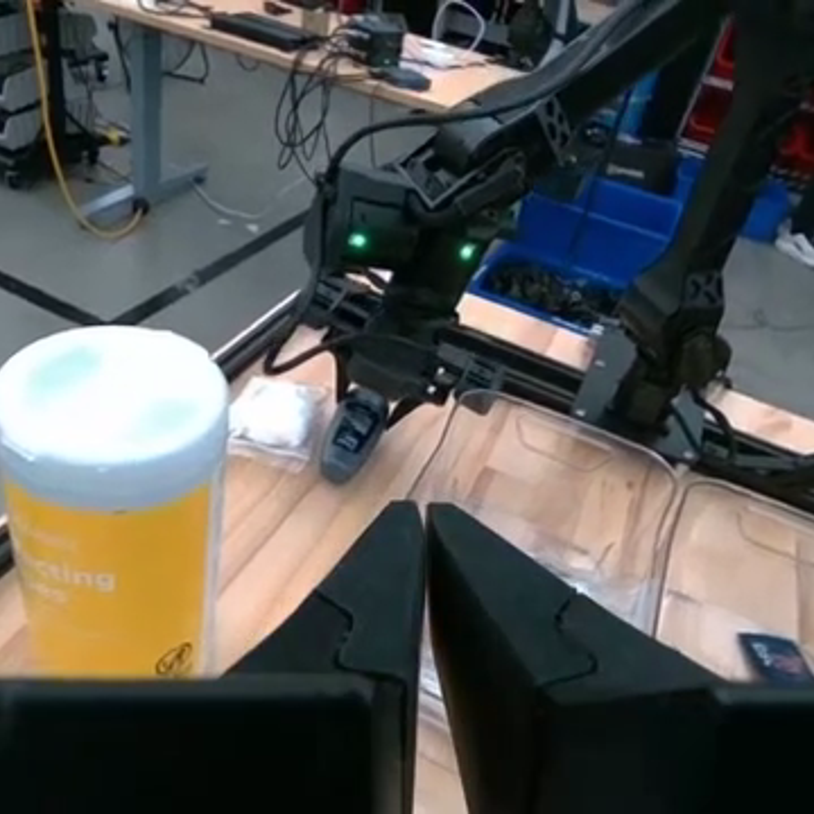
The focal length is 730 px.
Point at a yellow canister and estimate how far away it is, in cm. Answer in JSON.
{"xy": [109, 394], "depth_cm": 33.2}
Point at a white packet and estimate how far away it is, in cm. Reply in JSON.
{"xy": [274, 419], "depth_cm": 65.5}
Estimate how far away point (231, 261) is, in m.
2.69
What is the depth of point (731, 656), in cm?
54.1
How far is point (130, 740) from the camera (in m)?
0.04
